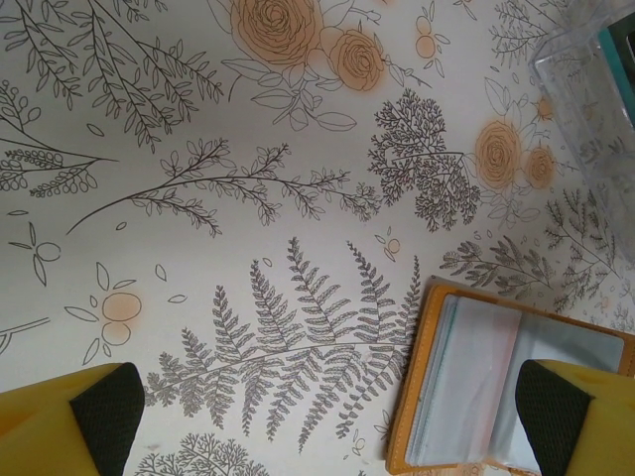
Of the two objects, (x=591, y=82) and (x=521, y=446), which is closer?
(x=521, y=446)

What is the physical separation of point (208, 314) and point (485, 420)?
18.0cm

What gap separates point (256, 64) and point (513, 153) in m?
0.164

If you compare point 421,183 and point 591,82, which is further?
point 591,82

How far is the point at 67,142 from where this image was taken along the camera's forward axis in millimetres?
128

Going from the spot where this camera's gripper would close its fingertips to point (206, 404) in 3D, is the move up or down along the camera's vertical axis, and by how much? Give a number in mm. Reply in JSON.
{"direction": "down", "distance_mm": 34}

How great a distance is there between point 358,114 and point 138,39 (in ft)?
0.310

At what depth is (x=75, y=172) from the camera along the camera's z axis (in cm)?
13.0

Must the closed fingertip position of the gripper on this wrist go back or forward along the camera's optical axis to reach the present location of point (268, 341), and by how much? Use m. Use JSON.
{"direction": "forward", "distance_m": 0.076}

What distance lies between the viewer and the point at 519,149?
0.236m

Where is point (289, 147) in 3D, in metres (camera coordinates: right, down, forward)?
(-0.014, -0.039, 0.166)

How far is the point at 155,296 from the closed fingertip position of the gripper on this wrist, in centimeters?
8.4

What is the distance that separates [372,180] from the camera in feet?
0.615

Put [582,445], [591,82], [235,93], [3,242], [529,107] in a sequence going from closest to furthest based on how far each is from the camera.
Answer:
[582,445]
[3,242]
[235,93]
[529,107]
[591,82]

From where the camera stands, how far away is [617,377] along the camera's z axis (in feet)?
0.253

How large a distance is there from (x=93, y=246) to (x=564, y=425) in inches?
5.72

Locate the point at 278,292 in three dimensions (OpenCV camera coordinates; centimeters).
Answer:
(-1.9, 2.3, 17.0)

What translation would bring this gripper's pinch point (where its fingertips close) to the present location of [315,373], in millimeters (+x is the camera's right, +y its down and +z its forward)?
(-5, 30, 89)

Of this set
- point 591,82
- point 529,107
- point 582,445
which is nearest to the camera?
point 582,445

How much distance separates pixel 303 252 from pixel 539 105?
7.24 inches

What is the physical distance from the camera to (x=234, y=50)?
151mm

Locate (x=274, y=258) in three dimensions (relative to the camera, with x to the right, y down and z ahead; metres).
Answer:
(-0.020, 0.008, 0.167)

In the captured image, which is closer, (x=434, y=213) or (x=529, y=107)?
(x=434, y=213)

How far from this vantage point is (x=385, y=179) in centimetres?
19.1

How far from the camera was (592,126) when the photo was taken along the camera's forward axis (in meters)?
0.269

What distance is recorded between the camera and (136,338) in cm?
14.4

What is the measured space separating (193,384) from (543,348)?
0.683ft
